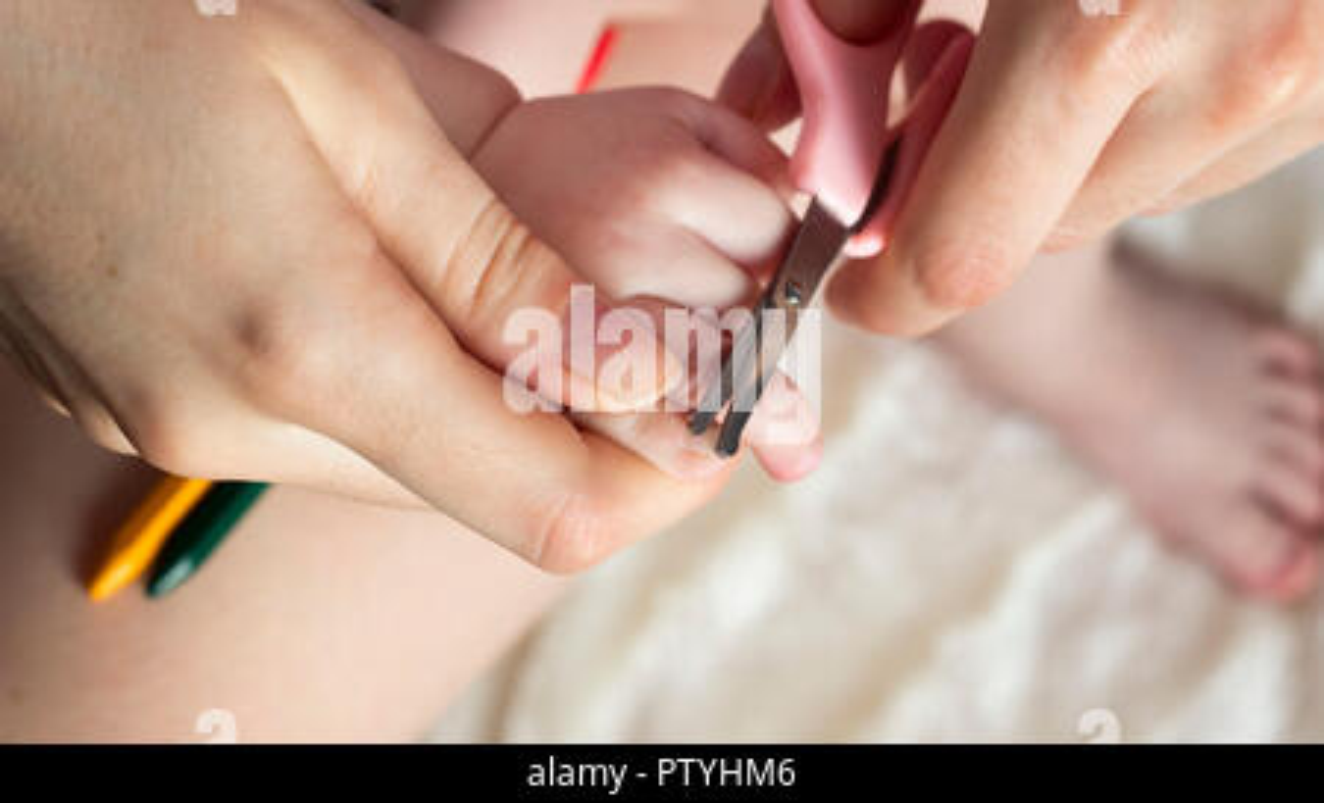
the yellow crayon near (145, 533) breadth (cm): 0.8
the scissors blade near (787, 319) breadth (cm): 0.6
greater camera distance (the scissors blade near (787, 319), the yellow crayon near (145, 533)): yellow crayon
the scissors blade near (787, 319) longest visible dimension (cm): 3.9
